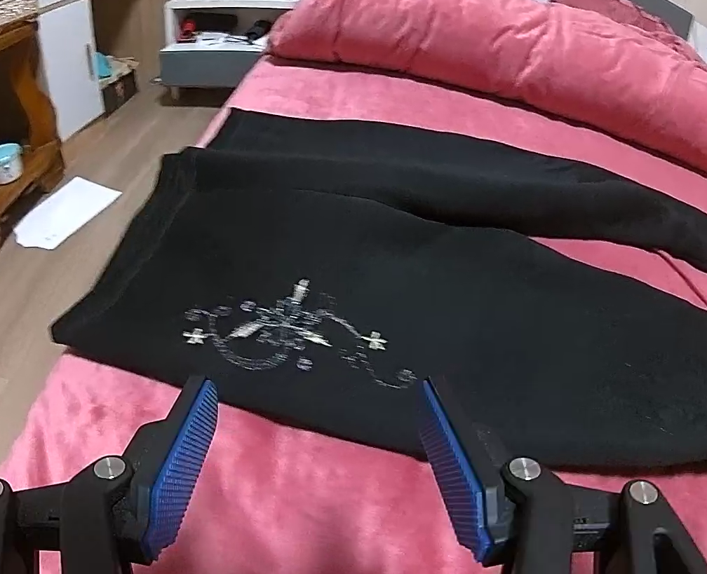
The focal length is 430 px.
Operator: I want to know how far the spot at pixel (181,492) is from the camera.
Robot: 8 centimetres
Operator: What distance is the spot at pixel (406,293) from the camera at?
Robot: 32 centimetres
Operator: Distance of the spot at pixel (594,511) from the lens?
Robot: 7 centimetres
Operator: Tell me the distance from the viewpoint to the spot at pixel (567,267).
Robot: 36 centimetres
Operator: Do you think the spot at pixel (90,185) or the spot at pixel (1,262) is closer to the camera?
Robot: the spot at pixel (1,262)
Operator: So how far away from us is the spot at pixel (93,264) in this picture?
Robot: 92 centimetres
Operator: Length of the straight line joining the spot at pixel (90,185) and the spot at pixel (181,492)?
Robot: 136 centimetres
